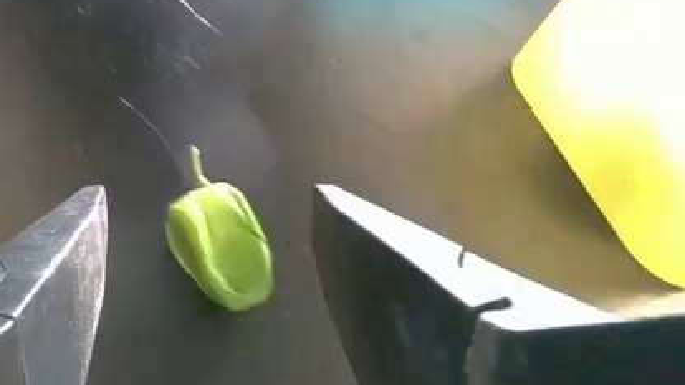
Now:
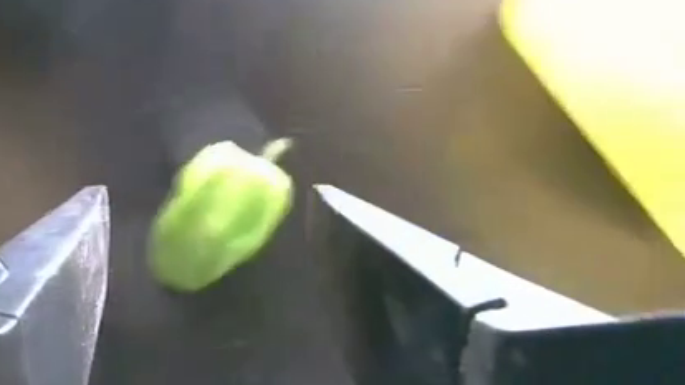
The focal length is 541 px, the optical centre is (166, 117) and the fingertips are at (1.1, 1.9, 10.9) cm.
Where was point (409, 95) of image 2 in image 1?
[416, 132]
